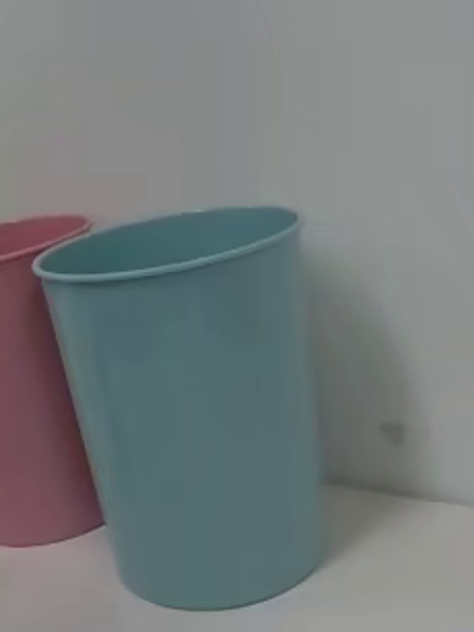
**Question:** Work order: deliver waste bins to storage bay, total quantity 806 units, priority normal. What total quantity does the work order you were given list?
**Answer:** The work order lists a total quantity of 806 units.

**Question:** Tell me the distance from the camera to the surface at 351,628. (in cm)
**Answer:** 46.6 centimetres.

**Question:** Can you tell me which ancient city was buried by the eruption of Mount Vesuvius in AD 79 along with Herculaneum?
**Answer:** Pompeii

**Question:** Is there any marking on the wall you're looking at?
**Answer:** Yes, there is a small dark smudge low on the wall toward the right.

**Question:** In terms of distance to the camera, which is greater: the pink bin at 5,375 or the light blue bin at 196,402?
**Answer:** The pink bin.

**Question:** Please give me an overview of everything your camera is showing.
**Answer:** Two open, tapered bins stand on a pale surface in front of a plain light gray wall. The nearer one is a muted blue-green, and a pink one is partly cut off at the left edge. There is a small dark smudge low on the wall to the right.

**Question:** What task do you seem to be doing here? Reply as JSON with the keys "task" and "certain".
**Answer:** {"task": "approaching or viewing open containers, exact task unclear", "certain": false}

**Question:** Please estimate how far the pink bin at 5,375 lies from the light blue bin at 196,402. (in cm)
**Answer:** 16.9 centimetres.

